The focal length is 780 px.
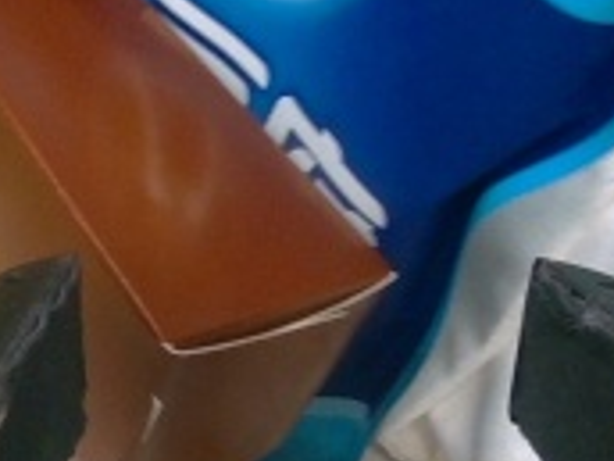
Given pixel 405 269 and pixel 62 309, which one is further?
pixel 405 269

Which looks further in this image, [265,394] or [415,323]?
[415,323]

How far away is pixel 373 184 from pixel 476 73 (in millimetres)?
27

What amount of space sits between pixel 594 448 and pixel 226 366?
54mm

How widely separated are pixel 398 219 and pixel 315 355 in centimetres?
2.8

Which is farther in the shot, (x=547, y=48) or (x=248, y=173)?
(x=248, y=173)

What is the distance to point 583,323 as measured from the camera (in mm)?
88

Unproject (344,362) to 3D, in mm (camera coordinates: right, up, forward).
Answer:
(8, -30, 174)

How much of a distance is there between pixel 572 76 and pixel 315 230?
46 mm

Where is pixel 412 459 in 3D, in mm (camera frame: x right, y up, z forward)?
(34, -74, 253)

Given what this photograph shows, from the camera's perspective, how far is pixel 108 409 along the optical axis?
0.402ft

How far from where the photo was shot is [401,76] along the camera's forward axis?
13.3 centimetres

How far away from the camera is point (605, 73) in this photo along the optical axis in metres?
0.111

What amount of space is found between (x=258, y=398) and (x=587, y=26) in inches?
2.98

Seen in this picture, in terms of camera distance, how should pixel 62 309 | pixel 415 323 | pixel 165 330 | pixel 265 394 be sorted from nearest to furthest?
1. pixel 62 309
2. pixel 165 330
3. pixel 265 394
4. pixel 415 323

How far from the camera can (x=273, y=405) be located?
13.9 centimetres

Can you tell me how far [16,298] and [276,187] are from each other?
0.204ft

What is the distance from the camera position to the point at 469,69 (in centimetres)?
12.4

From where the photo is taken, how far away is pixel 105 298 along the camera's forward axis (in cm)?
11.6

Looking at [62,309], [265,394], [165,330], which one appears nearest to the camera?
[62,309]

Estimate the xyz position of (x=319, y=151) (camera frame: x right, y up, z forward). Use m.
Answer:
(0.002, 0.015, 0.148)

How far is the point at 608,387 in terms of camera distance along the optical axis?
0.274 ft

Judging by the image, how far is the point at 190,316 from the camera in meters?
0.113
